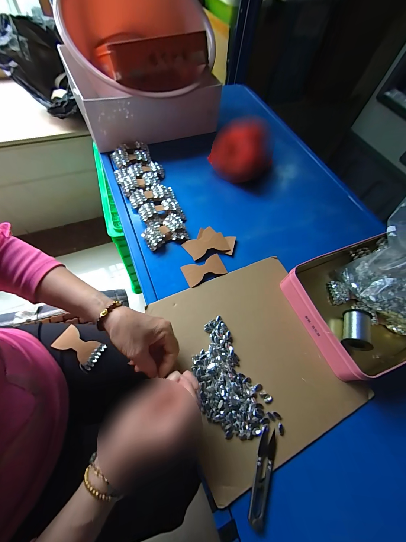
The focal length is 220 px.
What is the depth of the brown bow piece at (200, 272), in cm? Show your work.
Opposite edges: (184, 278), (222, 262)
Real span ≈ 8.0 cm
Apparent span = √((222 − 184)² + (278 − 262)²) = 41 px
Depth = focal length × real span ÷ apparent span = 220 × 8.0 ÷ 41 = 42.9 cm
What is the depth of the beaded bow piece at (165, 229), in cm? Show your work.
Opposite edges: (143, 238), (184, 224)
Real span ≈ 9.0 cm
Apparent span = √((184 − 143)² + (238 − 224)²) = 43 px
Depth = focal length × real span ÷ apparent span = 220 × 9.0 ÷ 43 = 46.0 cm
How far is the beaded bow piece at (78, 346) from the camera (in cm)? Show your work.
Opposite edges: (61, 333), (97, 361)
Real span ≈ 8.4 cm
Apparent span = √((97 − 61)² + (361 − 333)²) = 46 px
Depth = focal length × real span ÷ apparent span = 220 × 8.4 ÷ 46 = 40.2 cm
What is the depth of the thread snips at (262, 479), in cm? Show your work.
Opposite edges: (269, 427), (253, 529)
Real span ≈ 13.5 cm
Apparent span = √((269 − 253)² + (529 − 427)²) = 103 px
Depth = focal length × real span ÷ apparent span = 220 × 13.5 ÷ 103 = 28.8 cm
